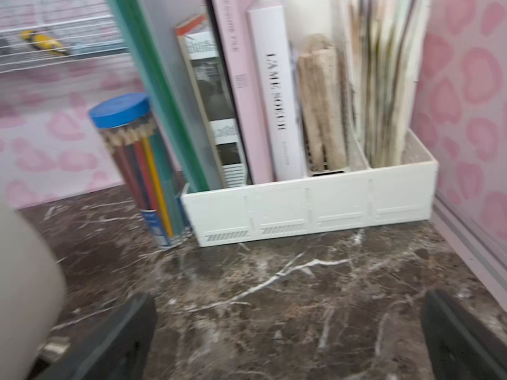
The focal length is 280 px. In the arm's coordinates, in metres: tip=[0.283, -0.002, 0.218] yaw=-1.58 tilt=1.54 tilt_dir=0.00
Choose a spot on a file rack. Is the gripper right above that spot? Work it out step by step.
File rack: at (320, 208)
Spot straight below the gripper: below the picture
Offset right in the picture: about 0.020 m
Offset up in the picture: about 0.234 m
Picture right, in the arm's axes = (cos(yaw), sin(yaw)) = (cos(-1.58), sin(-1.58)) = (-0.009, -1.000)
Picture up, in the arm's axes = (-sin(yaw), cos(yaw)) = (1.000, -0.009)
Move = offset right * picture right + offset up * picture up = 0.020 * (-0.009, -1.000) + 0.234 * (1.000, -0.009) = (0.234, -0.022) m
Goal = tip + move = (0.283, -0.002) + (0.234, -0.022) = (0.517, -0.024) m
Distance to move = sqrt(0.234^2 + (-0.022)^2) = 0.235 m
Lined up (within 0.02 m)? 0.235 >= 0.02, so no
